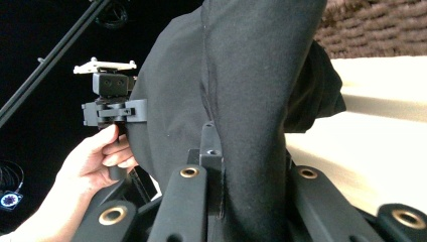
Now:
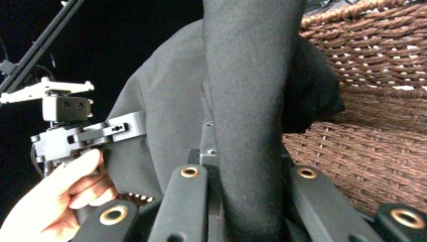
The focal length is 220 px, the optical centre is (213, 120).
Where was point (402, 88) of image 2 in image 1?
out of view
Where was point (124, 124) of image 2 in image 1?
moved
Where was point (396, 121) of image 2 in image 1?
out of view
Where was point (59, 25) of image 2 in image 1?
out of view
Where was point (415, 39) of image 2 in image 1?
out of view
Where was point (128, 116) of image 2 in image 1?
moved
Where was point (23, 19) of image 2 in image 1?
out of view
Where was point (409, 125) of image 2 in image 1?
out of view
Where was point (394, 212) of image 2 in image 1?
on the gripper
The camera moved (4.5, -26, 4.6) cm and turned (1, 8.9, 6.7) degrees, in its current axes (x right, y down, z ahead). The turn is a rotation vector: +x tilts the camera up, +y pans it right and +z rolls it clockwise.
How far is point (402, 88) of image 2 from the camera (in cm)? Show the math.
Same point in image 1: out of view, so can't triangulate
Depth ≈ 21.9 cm
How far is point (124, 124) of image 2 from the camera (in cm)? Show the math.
Same point in image 1: it moved, so can't triangulate
Depth ≈ 21.8 cm
